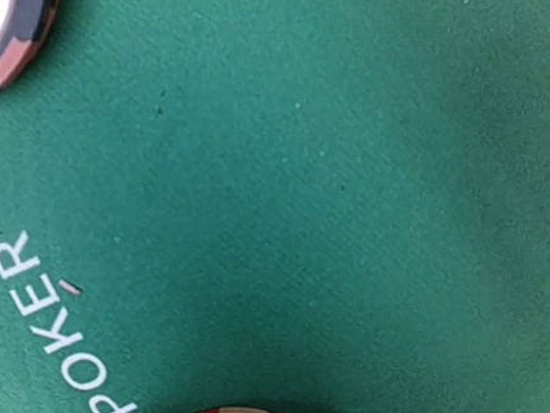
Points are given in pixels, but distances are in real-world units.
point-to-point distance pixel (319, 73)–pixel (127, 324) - 6.1 cm
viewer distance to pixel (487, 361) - 9.2 cm
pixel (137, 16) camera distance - 7.2 cm
